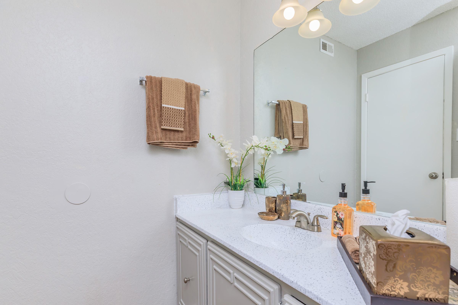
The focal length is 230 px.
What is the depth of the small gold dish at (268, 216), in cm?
127.0
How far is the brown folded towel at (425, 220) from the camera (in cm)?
82.2
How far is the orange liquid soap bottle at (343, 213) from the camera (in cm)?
96.4
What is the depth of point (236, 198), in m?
1.585
